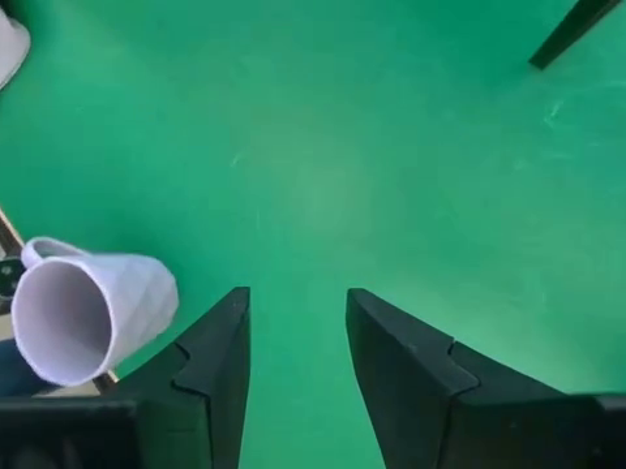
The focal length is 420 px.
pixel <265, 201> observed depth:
0.34 m
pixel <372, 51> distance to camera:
0.31 m
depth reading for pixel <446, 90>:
0.30 m
